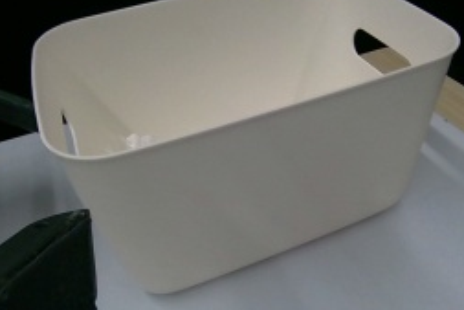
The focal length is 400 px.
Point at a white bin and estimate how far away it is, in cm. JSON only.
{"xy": [233, 138], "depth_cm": 20.9}
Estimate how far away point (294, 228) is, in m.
0.29
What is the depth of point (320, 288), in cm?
29.3
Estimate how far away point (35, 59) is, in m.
0.27
